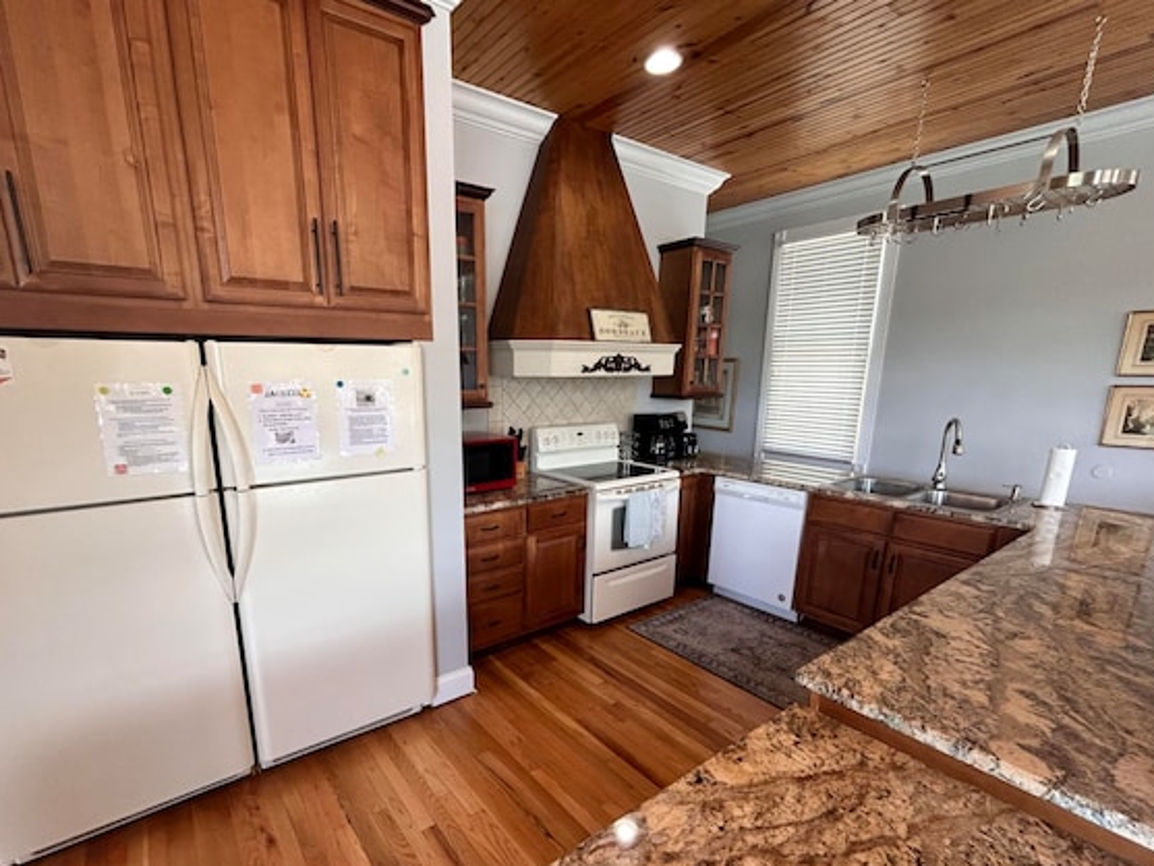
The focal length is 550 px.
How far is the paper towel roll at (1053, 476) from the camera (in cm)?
258.0
